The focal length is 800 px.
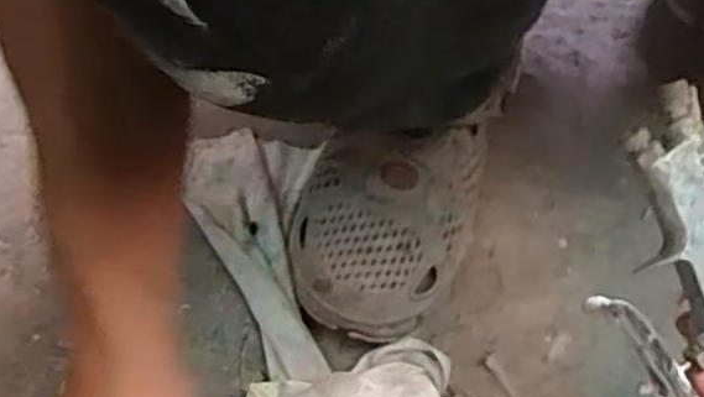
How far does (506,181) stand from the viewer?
22.03 inches

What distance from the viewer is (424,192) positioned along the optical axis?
50.1 cm

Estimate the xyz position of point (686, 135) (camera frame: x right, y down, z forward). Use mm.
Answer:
(127, -23, 306)

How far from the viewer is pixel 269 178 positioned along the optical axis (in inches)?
22.52

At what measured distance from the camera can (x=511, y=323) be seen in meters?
0.499

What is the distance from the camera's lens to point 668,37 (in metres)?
0.584

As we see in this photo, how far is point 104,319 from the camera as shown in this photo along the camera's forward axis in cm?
28.8

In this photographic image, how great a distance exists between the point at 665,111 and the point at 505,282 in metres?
0.221

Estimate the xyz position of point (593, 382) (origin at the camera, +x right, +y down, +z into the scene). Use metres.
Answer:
(0.147, 0.113, 0.474)

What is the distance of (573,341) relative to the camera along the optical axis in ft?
1.604

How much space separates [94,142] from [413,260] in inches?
8.84

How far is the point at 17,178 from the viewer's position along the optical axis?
0.616 meters

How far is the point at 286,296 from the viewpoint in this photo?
518 millimetres

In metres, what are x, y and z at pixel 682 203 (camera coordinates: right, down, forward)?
(0.126, 0.003, 0.305)
